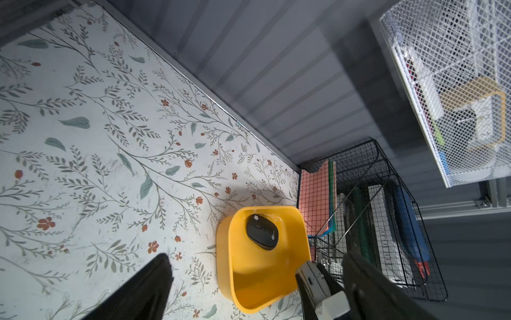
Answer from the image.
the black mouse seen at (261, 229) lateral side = Right.
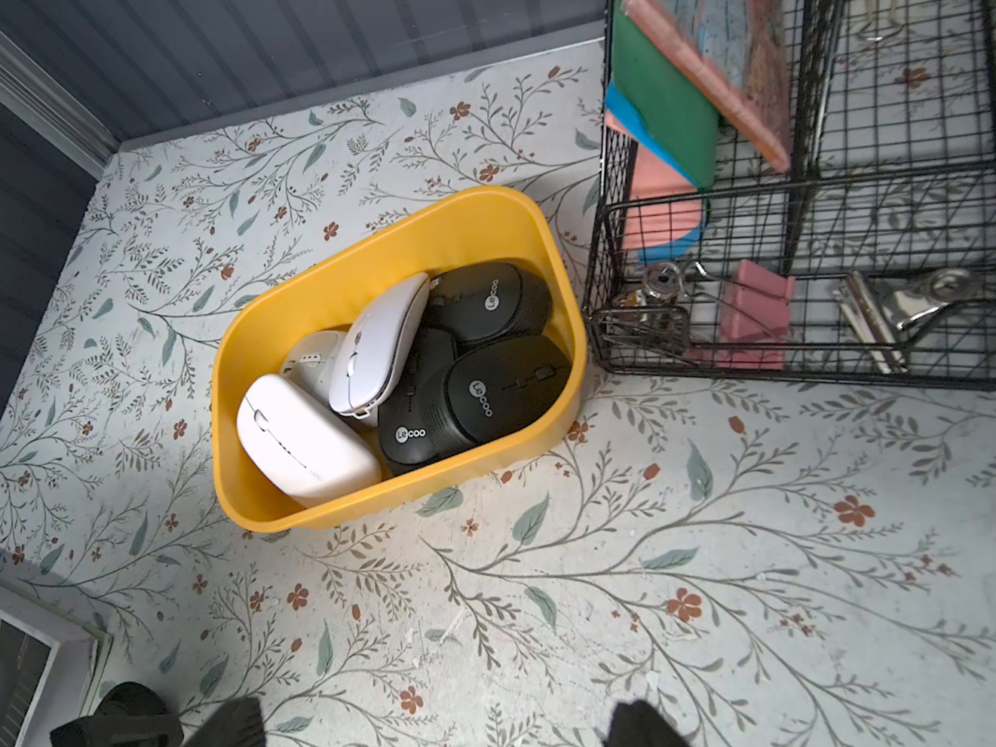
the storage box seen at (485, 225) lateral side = Right.
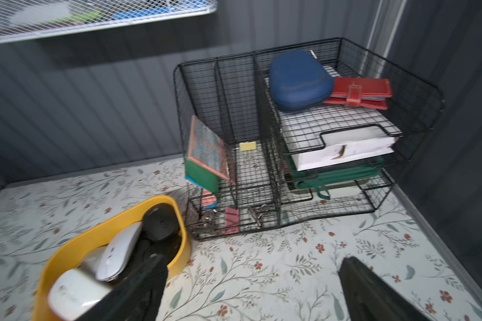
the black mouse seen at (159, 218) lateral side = Left.
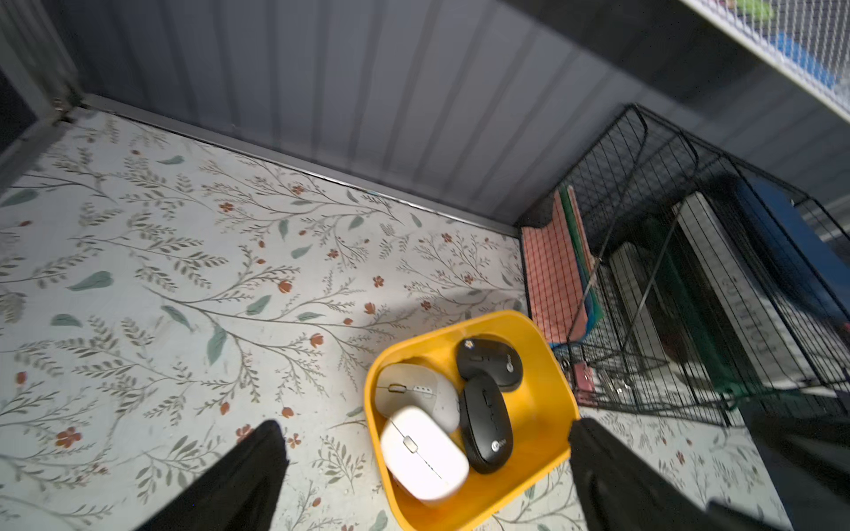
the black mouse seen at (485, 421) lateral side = Right.
